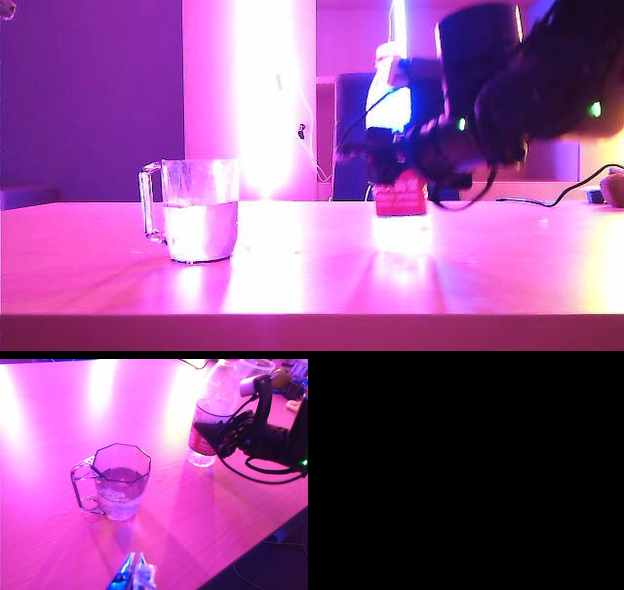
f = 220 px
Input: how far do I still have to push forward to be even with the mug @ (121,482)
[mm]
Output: 174 mm
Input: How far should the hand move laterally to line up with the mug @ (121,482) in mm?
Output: left: 40 mm
